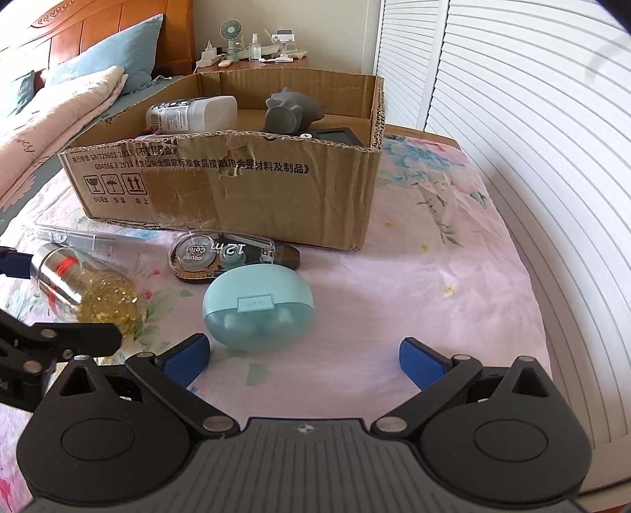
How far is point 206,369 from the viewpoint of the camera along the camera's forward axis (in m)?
0.14

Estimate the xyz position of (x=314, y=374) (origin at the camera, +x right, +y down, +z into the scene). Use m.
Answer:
(0.005, 0.052, 0.141)

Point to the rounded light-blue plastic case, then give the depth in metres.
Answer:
(258, 312), 0.141 metres

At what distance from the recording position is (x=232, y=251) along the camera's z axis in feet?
0.60

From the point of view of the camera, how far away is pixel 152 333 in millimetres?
152

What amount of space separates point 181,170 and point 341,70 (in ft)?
4.61

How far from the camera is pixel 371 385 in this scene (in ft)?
0.45

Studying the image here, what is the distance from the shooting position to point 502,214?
375mm

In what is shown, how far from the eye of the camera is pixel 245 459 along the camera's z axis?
0.05m

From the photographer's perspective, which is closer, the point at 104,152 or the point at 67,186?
the point at 104,152

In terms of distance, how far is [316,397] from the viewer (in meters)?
0.13

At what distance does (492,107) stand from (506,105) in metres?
0.04

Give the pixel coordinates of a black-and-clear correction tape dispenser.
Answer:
(229, 255)

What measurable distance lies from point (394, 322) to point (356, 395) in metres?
0.05

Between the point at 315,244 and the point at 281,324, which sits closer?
the point at 281,324

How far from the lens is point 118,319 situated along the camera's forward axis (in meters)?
0.14

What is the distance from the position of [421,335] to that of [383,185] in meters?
0.15

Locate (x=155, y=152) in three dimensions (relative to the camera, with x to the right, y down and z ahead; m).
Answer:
(-0.093, -0.074, 0.156)
